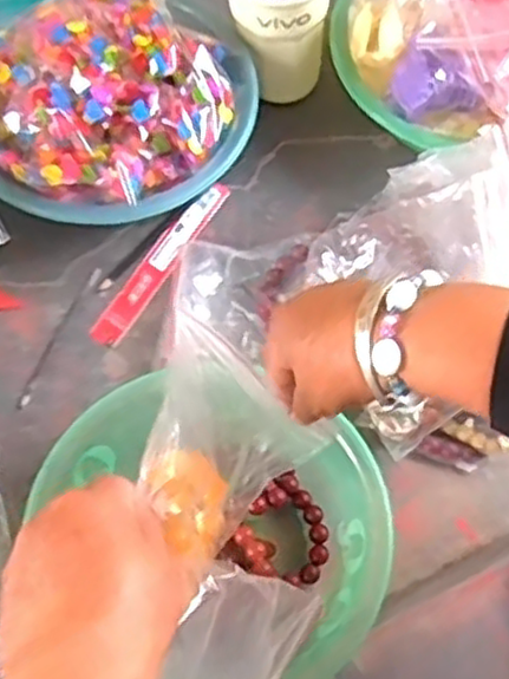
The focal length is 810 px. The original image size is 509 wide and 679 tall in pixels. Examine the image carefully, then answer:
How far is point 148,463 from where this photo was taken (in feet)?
1.241

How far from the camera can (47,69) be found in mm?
649

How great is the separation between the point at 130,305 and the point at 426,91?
29.7cm

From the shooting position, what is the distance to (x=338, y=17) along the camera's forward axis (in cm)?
71.2

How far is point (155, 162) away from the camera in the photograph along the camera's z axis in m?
0.669

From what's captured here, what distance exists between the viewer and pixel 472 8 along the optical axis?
67.5 cm

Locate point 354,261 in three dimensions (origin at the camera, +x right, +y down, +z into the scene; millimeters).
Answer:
(75, -58, 610)

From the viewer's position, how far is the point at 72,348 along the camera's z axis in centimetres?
66.7

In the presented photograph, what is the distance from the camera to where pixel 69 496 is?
1.045 feet

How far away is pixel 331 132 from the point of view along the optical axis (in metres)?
0.752

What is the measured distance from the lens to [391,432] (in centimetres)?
59.9

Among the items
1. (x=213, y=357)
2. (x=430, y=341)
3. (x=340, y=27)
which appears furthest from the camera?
(x=340, y=27)

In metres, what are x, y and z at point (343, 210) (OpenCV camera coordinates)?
(0.078, -0.112, 0.721)

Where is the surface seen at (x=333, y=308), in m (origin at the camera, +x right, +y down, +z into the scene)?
(0.038, -0.015, 0.391)

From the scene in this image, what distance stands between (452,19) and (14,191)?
37.6cm

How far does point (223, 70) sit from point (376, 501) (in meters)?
0.373

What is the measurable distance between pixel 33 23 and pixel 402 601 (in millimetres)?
543

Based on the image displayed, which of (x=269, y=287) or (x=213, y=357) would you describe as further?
(x=269, y=287)

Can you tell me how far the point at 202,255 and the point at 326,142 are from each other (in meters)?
0.166

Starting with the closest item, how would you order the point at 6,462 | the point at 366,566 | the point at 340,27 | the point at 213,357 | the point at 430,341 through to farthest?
1. the point at 430,341
2. the point at 213,357
3. the point at 366,566
4. the point at 6,462
5. the point at 340,27

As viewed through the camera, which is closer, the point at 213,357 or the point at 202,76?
the point at 213,357

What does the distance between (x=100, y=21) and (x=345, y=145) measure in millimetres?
227

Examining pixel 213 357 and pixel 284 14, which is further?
pixel 284 14
